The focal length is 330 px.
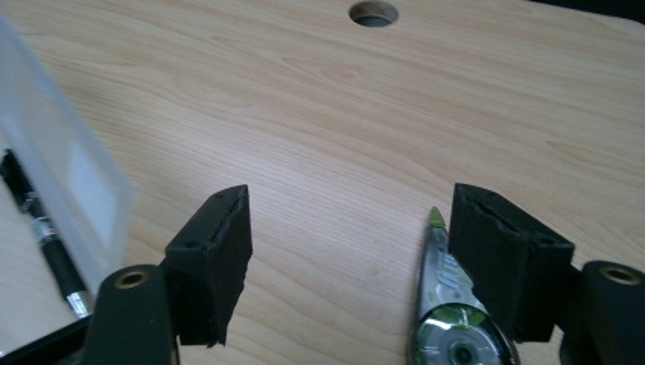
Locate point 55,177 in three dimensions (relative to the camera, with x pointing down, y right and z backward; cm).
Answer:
(-0.3, -18.2, -22.4)

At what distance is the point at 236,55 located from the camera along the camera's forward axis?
0.29m

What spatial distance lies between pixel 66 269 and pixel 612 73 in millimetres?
417

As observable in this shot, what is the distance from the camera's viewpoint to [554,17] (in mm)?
320

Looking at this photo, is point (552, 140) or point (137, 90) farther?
point (137, 90)

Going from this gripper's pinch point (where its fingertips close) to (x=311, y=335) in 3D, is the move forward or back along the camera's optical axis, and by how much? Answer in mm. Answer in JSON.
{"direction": "forward", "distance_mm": 56}

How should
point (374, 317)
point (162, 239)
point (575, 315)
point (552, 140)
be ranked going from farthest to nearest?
point (552, 140) → point (162, 239) → point (374, 317) → point (575, 315)

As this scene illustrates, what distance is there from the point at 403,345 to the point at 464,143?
144 mm

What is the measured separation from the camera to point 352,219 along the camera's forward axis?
0.20 meters

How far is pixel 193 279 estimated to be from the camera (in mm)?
68

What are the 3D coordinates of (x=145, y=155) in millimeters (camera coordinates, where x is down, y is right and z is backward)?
(-19, -125, -233)

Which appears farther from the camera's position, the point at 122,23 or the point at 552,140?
the point at 122,23

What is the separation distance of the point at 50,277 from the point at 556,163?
12.72 inches

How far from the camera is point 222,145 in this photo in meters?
0.24

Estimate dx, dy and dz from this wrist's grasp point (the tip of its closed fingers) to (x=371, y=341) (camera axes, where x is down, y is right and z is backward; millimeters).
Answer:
(74, 16, -54)

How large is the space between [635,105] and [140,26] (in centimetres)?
43.3

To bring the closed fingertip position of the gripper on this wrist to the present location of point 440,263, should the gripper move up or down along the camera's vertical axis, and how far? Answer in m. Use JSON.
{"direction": "down", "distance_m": 0.037}

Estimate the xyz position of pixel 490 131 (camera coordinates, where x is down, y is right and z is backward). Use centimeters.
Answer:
(-3.7, 12.3, -24.1)

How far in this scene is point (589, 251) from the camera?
0.624 ft

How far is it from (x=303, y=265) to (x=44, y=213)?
0.538ft

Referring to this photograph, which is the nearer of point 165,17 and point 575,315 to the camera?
point 575,315

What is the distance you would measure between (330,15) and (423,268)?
0.26 meters

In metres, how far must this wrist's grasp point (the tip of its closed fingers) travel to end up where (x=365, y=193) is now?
0.10

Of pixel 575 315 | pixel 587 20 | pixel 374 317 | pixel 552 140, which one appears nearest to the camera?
pixel 575 315

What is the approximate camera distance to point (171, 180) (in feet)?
0.73

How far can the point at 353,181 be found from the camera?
0.22 m

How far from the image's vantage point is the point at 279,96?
0.27 m
